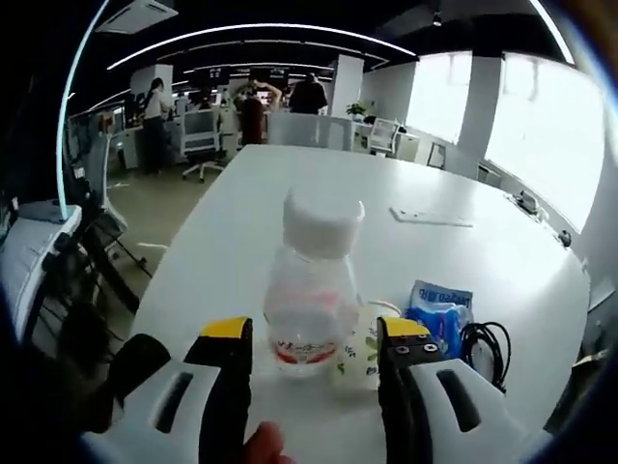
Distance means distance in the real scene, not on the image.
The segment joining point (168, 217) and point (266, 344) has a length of 1.95 m.
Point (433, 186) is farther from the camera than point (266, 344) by 0.52 m.
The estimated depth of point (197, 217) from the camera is 0.35 m.
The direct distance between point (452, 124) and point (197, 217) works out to 3.79 m.
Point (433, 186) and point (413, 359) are 0.80 m apart.
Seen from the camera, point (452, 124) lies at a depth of 2.53 m.
